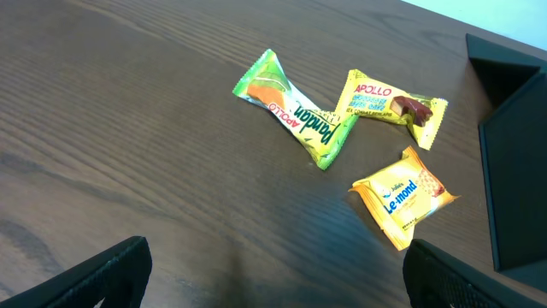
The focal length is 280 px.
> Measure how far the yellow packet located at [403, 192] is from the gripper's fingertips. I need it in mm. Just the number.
160
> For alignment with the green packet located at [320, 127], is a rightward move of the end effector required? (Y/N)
Y
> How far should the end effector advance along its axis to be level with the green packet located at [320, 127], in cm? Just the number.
15.5
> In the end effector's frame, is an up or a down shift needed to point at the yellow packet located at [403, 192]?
down
